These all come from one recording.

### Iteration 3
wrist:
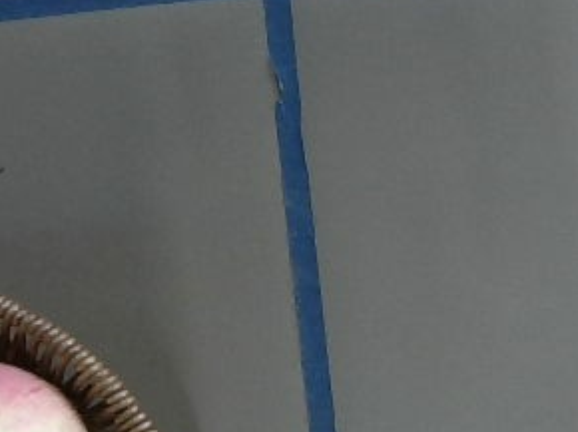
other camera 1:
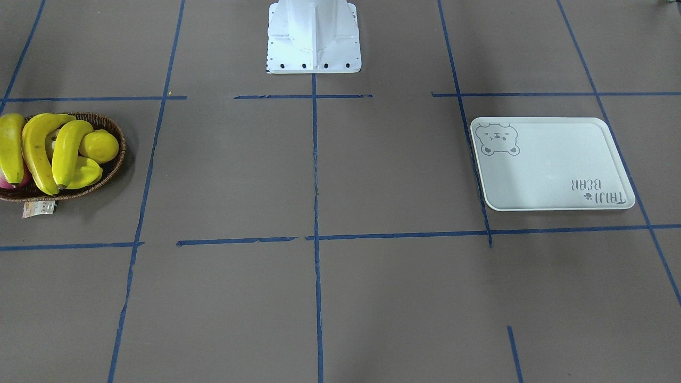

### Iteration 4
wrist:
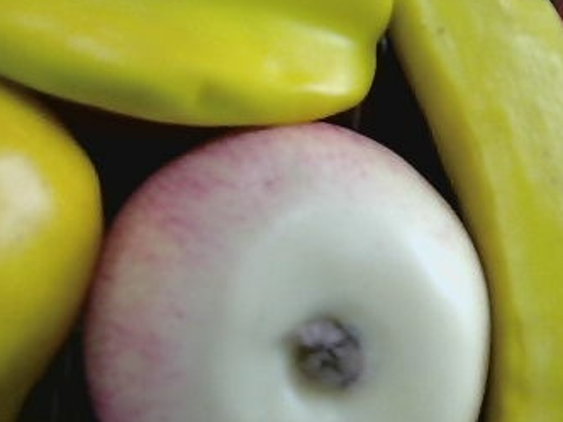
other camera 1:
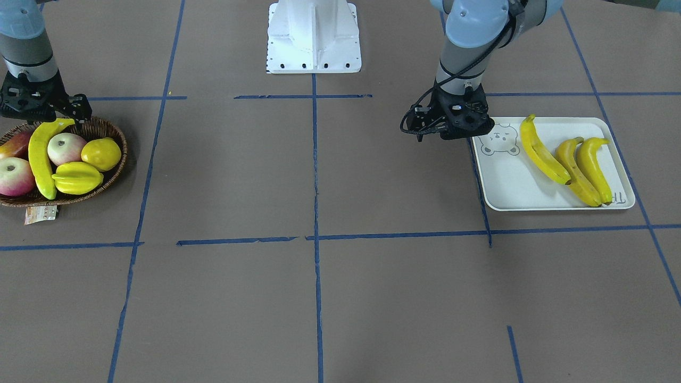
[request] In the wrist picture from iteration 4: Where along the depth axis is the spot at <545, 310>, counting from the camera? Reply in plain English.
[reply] 141 millimeters.
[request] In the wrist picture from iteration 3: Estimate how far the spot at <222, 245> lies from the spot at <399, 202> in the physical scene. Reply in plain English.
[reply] About 69 millimeters apart.
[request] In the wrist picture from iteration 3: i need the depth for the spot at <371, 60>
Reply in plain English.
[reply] It's about 351 millimeters away.
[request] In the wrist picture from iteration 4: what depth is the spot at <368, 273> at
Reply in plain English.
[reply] Looks like 132 millimeters.
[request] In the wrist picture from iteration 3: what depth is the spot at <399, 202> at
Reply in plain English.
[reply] Its depth is about 349 millimeters.
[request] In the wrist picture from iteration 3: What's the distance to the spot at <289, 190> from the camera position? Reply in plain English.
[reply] The spot at <289, 190> sits about 351 millimeters away.
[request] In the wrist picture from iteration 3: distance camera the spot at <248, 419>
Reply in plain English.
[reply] Maybe 348 millimeters.
